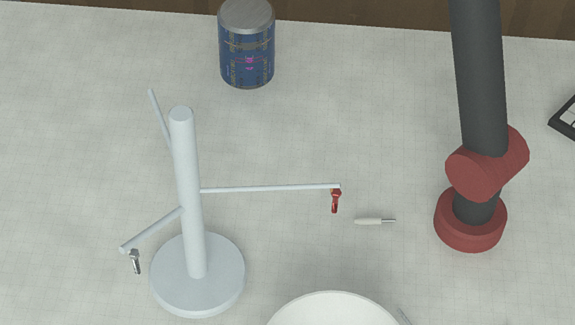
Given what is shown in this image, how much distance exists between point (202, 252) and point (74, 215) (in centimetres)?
19.5

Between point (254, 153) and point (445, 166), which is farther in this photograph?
point (254, 153)

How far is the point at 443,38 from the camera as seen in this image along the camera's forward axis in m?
1.291

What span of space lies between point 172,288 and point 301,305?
0.495ft

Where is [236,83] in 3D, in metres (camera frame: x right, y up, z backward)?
(-0.067, 0.105, -1.210)

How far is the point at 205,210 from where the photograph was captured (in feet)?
3.599

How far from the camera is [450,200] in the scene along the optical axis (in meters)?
1.070

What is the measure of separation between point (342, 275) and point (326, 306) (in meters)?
0.077

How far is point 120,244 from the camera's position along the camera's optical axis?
3.492ft

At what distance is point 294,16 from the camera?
1.658 m

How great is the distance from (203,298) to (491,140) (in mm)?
355

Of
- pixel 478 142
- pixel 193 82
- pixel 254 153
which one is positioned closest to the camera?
pixel 478 142

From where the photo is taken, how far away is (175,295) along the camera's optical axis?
1007mm

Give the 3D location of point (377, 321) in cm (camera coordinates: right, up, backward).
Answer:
(9.5, -16.9, -96.2)

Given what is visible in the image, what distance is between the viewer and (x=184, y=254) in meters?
1.040

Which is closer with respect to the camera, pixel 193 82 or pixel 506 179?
pixel 506 179

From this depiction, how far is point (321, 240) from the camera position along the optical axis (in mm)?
1073
